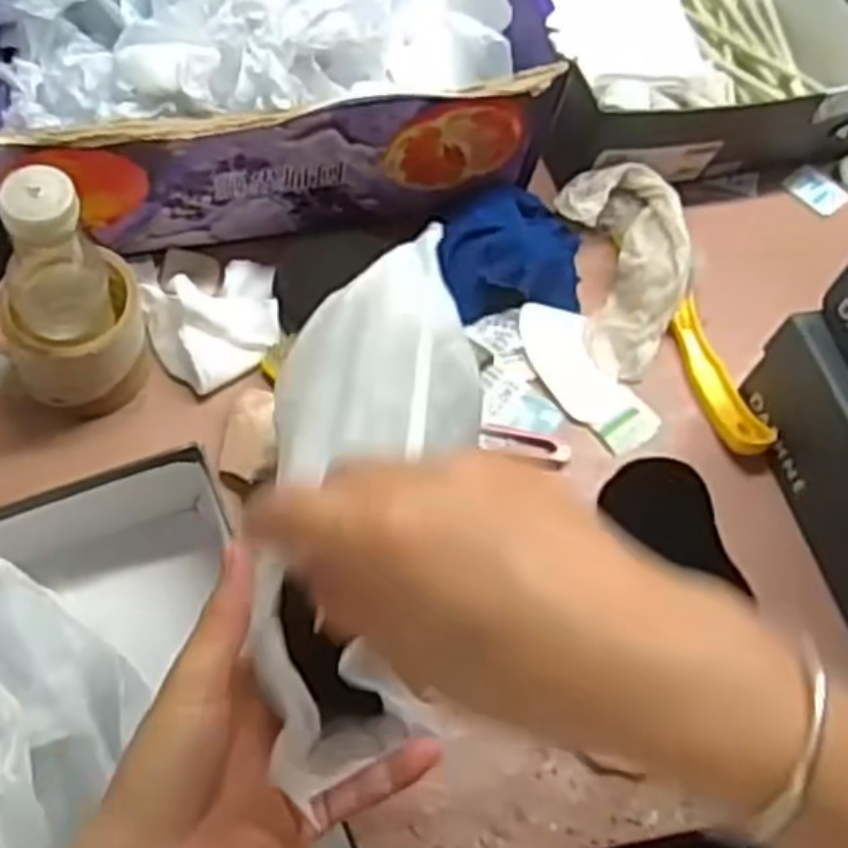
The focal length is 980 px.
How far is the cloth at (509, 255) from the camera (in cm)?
71.4
